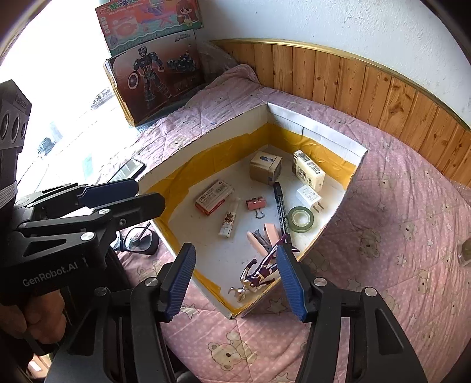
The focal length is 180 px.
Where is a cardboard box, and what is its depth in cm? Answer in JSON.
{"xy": [265, 165], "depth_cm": 32.6}
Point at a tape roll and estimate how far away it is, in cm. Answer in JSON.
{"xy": [300, 216], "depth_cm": 30.4}
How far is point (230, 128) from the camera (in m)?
0.308
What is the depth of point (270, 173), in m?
0.325
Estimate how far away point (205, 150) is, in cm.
29.7
